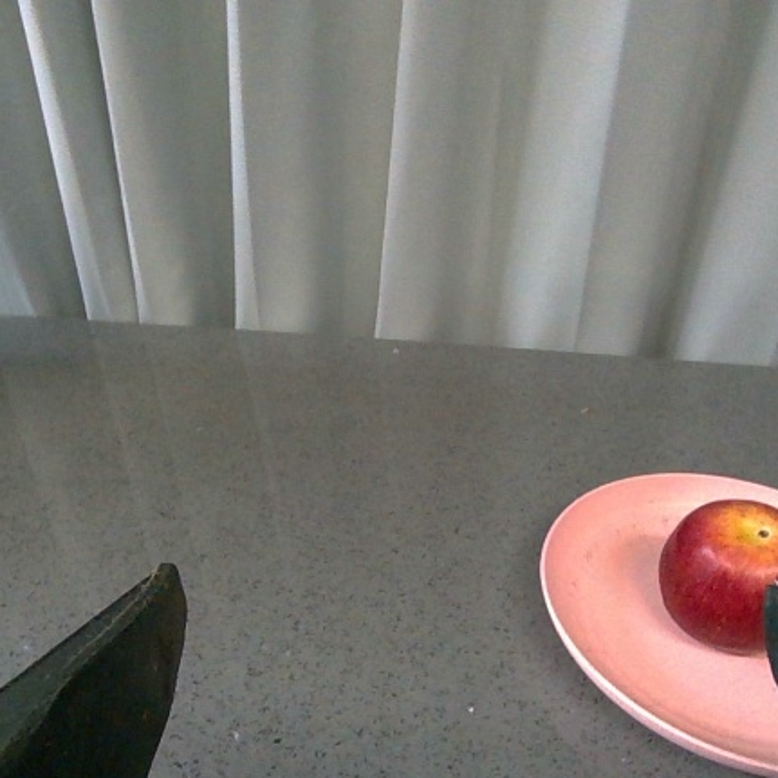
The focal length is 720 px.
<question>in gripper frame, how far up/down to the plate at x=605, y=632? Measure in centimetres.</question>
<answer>down: 22.6</answer>
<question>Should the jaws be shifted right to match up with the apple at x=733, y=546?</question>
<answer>yes</answer>
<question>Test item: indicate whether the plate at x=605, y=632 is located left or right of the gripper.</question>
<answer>right</answer>
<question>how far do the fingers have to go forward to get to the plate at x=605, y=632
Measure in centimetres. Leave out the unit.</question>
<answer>22.1</answer>
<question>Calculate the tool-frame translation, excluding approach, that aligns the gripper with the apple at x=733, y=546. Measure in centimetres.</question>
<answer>right: 16.1; down: 15.8</answer>
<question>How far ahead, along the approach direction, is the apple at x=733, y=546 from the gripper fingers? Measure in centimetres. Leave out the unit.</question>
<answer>21.3</answer>
